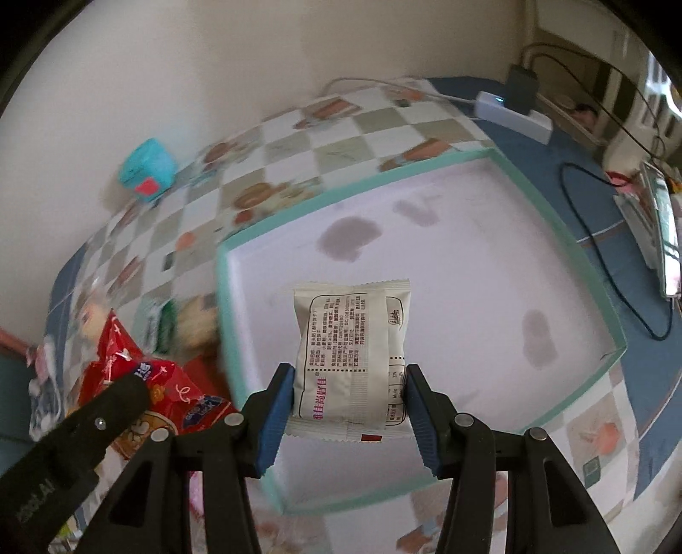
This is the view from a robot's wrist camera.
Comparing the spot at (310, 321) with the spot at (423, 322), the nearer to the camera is the spot at (310, 321).
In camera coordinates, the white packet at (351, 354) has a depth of 11.4 cm.
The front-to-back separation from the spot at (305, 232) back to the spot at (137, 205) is 13.0 cm.
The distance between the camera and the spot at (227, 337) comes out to 18.6 cm.
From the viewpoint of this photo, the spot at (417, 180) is 22.9 cm away.
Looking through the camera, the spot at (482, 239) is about 20.2 cm away.
